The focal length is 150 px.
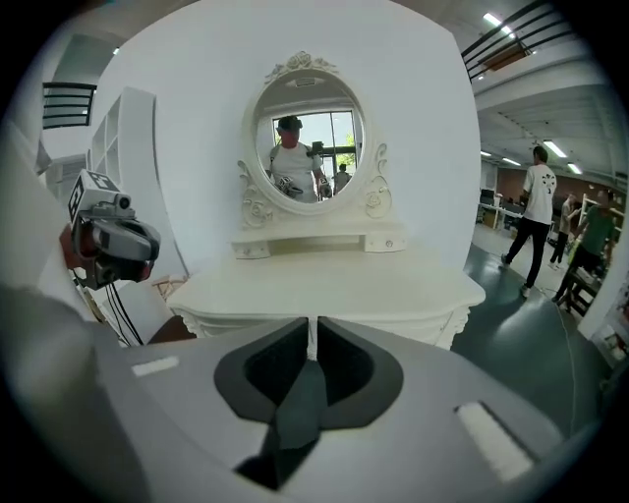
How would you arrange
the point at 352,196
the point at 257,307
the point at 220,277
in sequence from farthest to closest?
the point at 352,196, the point at 220,277, the point at 257,307

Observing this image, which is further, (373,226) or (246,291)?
(373,226)

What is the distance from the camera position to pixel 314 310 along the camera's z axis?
0.33 metres

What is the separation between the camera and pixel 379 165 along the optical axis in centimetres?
51.9

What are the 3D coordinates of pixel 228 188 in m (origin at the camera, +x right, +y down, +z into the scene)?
(-0.420, -0.291, 0.625)

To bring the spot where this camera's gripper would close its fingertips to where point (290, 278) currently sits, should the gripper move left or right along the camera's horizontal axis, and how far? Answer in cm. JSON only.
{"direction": "left", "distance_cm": 7.2}

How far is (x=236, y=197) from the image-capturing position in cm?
64.1

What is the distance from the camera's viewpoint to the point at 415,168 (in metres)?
0.52

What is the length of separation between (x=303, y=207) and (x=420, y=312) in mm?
545

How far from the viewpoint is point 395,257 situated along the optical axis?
0.50 metres

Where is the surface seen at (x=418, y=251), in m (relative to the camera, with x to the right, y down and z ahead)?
(0.412, 0.014, 0.528)

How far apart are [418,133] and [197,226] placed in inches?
48.57

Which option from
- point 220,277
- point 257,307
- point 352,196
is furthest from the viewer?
point 352,196

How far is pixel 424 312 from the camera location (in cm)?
27.4

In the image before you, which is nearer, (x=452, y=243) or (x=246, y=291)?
(x=246, y=291)

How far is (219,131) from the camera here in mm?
515

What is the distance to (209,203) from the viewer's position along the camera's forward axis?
2.202ft

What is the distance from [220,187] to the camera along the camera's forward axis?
62.8cm

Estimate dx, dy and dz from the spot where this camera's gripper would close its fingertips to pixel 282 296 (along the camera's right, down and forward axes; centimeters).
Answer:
(-8.2, 7.5, 27.6)

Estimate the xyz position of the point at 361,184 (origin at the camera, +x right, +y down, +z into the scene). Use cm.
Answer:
(18.2, -25.7, 55.1)

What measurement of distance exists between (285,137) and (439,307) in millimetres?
794

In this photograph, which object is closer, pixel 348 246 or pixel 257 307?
pixel 257 307

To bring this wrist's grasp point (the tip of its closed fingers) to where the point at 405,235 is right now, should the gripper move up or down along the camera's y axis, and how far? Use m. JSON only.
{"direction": "up", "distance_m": 0.105}

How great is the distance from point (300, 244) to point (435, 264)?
548mm

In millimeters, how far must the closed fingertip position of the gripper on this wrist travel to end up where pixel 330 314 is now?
228

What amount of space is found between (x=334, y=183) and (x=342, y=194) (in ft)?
0.24

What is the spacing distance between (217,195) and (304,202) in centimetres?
45.3
